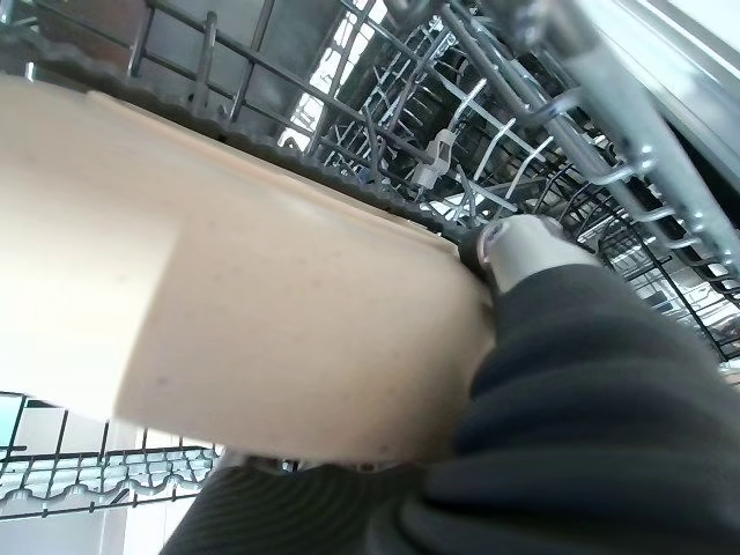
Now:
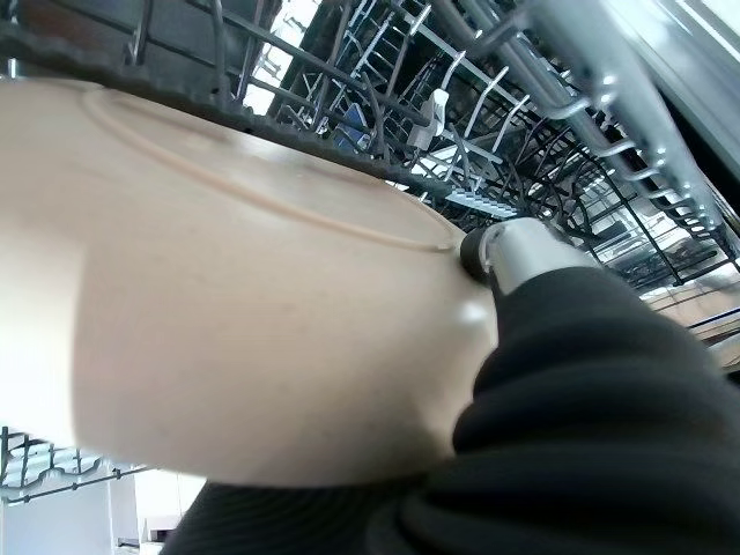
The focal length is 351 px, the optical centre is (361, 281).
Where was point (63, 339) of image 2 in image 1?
out of view
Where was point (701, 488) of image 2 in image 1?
on the gripper
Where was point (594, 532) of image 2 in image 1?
on the gripper
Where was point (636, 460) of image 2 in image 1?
on the gripper
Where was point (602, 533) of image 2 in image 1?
on the gripper
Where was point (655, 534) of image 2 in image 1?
on the gripper
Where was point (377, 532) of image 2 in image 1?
on the gripper
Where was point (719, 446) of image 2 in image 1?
on the gripper
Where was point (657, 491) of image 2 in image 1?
on the gripper
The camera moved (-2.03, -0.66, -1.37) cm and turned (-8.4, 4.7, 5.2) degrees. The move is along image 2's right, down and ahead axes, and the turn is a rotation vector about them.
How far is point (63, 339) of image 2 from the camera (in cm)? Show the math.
Match in image 1: out of view, so can't triangulate
Depth by eye ≈ 5.8 cm
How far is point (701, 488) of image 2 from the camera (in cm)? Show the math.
Match in image 1: it moves with the camera, so can't triangulate
Depth by eye ≈ 3.7 cm
